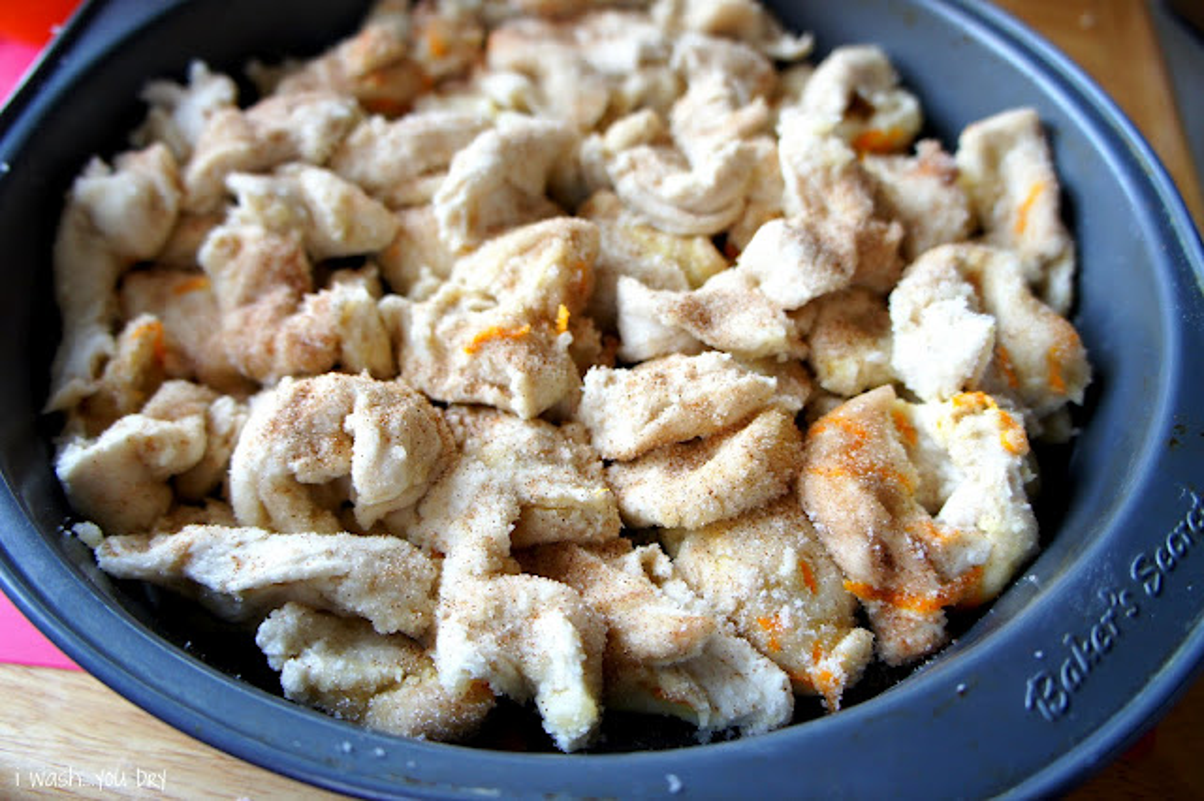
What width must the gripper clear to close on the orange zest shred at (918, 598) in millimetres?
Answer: 4 mm
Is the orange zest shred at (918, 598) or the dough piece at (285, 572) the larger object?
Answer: the dough piece
